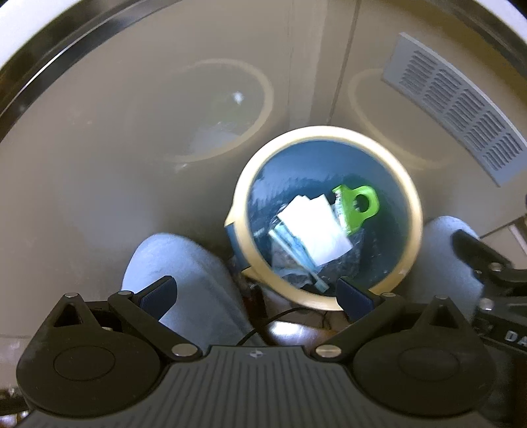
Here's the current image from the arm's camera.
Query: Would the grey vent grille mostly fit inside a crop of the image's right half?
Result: yes
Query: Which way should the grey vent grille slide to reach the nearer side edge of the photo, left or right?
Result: right
